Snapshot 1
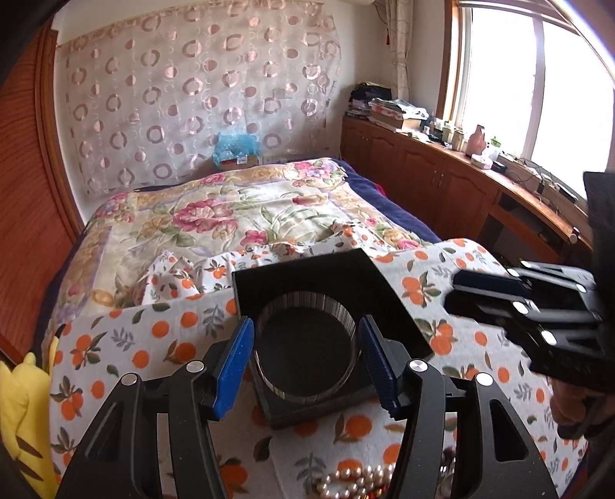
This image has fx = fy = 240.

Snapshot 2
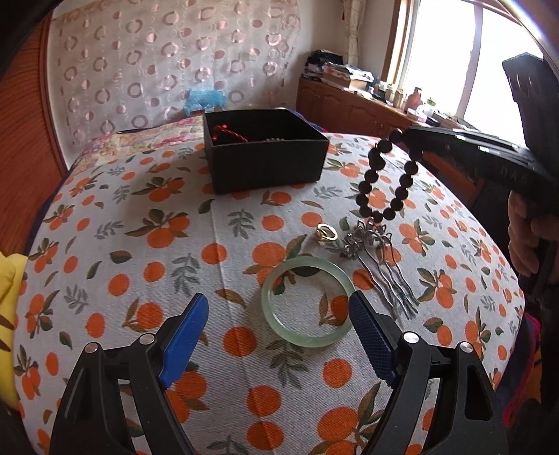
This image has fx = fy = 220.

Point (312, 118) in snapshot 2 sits 1.890 m from the camera.
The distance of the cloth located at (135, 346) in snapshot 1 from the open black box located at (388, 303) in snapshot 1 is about 0.256 m.
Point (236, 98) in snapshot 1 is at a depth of 1.471 m.
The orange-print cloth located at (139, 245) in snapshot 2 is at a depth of 0.164 m.
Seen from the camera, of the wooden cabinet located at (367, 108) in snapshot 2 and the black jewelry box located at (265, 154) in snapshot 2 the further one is the wooden cabinet.
